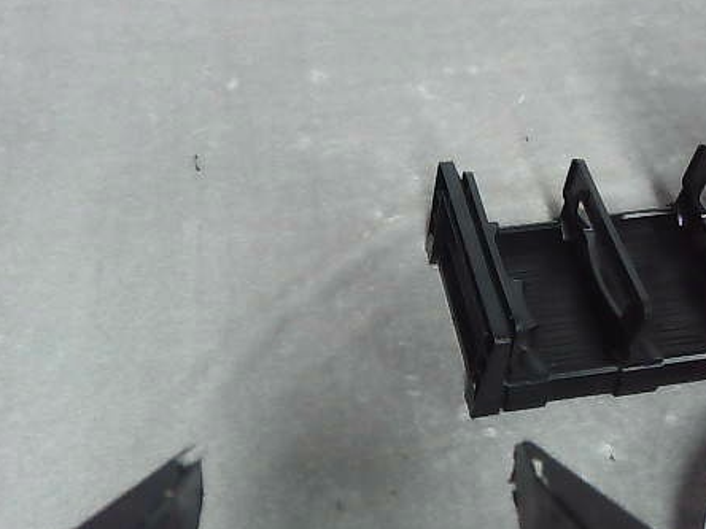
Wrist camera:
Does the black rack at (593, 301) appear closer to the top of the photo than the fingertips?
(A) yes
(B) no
(A) yes
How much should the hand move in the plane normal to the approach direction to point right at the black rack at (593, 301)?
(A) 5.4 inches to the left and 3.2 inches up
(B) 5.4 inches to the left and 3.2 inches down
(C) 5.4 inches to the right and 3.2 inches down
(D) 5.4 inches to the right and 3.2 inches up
(C) 5.4 inches to the right and 3.2 inches down
